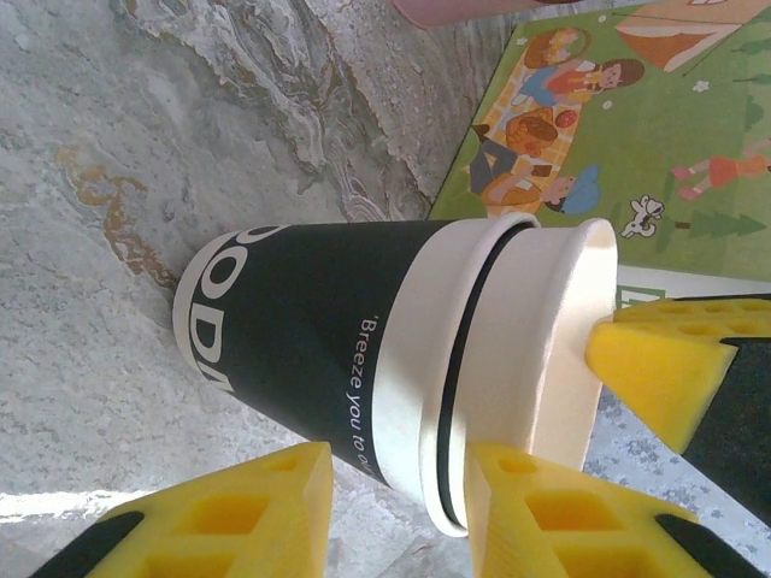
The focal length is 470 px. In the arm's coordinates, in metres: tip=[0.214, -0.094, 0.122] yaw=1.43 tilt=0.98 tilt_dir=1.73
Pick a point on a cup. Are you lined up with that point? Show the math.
Cup: pixel (398, 342)
Where the gripper would land if lowered vertically: (120, 355)
Offset right in the picture ≈ 0.009 m
Offset up in the picture ≈ 0.022 m
Picture right, in the arm's axes = (cos(yaw), sin(yaw)) = (cos(1.43), sin(1.43)) = (0.140, 0.990)
Picture up, in the arm's axes = (-sin(yaw), cos(yaw)) = (-0.990, 0.140)
Move = offset right · picture right + offset up · picture up = 0.009 · (0.140, 0.990) + 0.022 · (-0.990, 0.140) = (-0.021, 0.012) m
Goal = tip + move = (0.214, -0.094) + (-0.021, 0.012) = (0.193, -0.082) m
Length of the move = √((-0.021)² + 0.012²) = 0.024 m
Lined up (within 0.02 m)? 0.024 ≥ 0.02, so no
